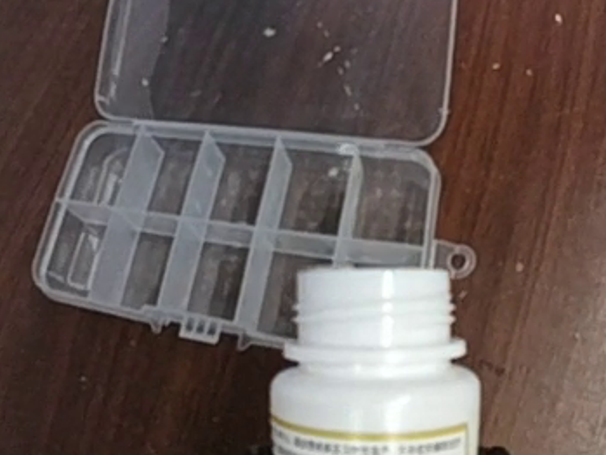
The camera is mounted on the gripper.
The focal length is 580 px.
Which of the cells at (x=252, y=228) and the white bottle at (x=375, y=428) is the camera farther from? The cells
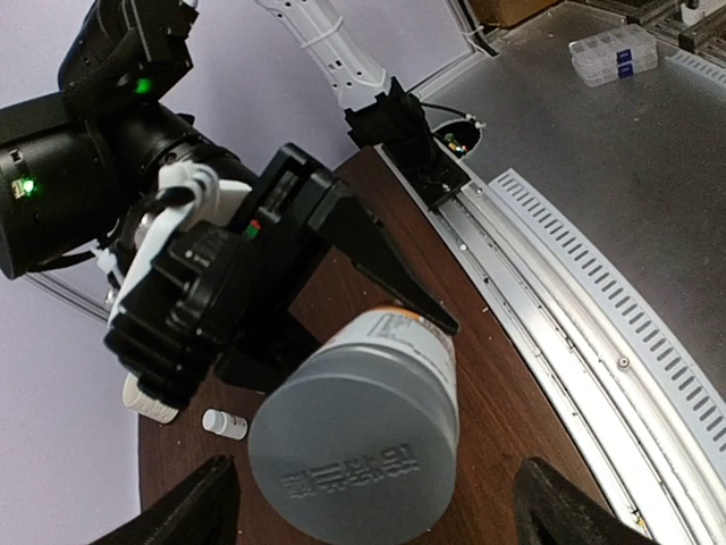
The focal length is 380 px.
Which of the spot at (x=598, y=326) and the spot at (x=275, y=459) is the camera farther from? The spot at (x=598, y=326)
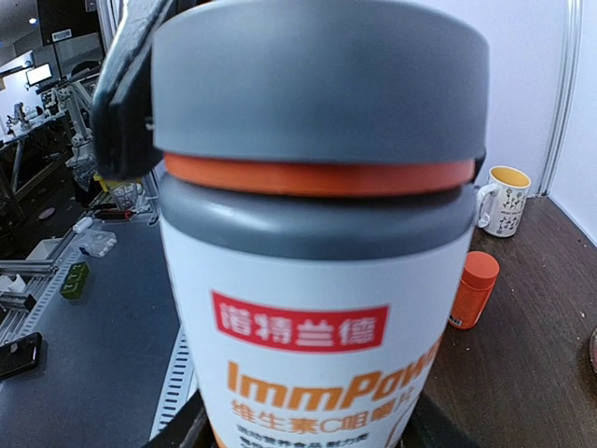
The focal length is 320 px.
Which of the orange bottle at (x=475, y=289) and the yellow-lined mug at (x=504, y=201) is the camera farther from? The yellow-lined mug
